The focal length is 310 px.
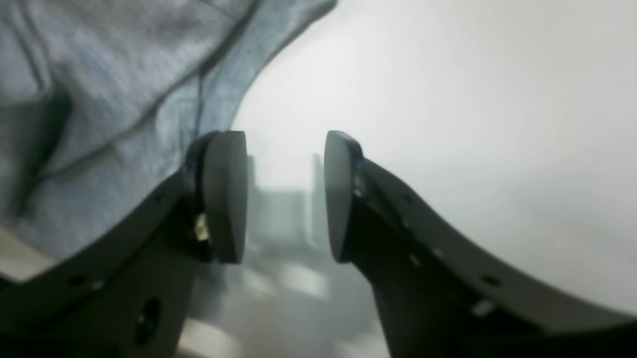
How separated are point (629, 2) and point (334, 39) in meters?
0.148

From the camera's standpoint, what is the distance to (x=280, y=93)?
15.6cm

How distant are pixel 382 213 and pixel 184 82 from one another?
0.127 meters

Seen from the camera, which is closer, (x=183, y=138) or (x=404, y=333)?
(x=404, y=333)

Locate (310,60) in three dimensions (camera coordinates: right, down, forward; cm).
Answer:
(-0.4, -6.0, 15.4)

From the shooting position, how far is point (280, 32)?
150 mm

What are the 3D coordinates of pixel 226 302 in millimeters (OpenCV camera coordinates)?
(-53, 71, 177)

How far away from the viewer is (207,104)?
15.5cm

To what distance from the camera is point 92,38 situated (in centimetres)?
14.6

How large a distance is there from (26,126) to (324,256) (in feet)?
0.517

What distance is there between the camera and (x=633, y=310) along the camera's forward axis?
18.0 cm

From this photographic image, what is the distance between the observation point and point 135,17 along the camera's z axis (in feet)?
0.475

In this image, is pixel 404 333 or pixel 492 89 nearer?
pixel 404 333

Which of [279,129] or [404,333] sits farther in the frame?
[279,129]

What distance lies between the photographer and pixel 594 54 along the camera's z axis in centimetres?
16.0

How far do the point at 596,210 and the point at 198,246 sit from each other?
20.1cm

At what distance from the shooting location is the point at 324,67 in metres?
0.155

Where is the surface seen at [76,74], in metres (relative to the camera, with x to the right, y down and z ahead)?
(-0.123, -0.053, 0.148)

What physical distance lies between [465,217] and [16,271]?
259 mm

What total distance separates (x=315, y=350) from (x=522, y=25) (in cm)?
20.6

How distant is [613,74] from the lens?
16.2 centimetres
